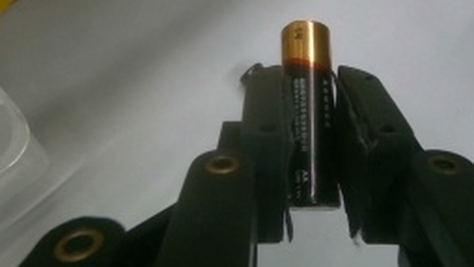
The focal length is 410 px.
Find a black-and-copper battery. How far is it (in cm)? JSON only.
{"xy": [305, 34], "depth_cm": 9.5}
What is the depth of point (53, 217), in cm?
15.8
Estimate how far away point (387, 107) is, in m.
0.083
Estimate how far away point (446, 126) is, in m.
0.231
